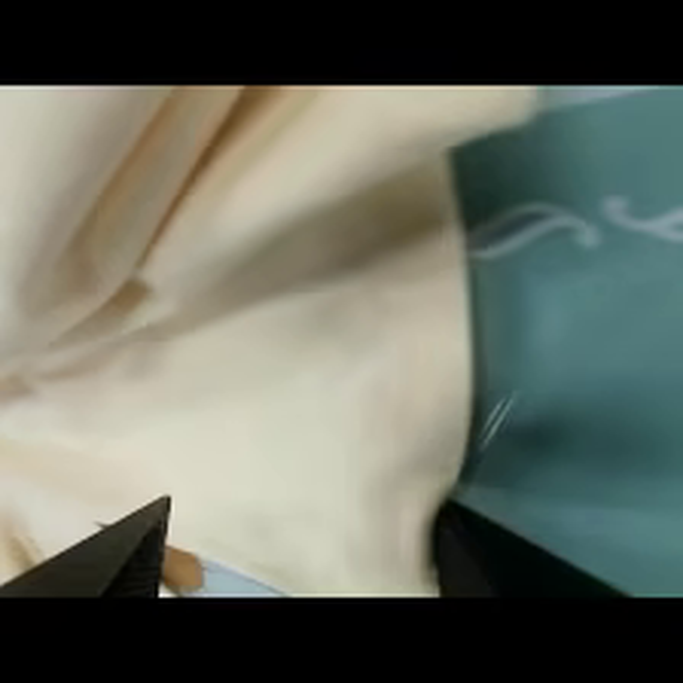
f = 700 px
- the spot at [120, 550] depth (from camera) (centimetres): 15.6
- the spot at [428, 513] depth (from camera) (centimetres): 18.6
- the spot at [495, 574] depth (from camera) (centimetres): 15.0
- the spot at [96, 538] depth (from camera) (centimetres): 16.1
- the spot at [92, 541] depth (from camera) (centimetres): 15.9
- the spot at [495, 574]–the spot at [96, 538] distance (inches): 3.5
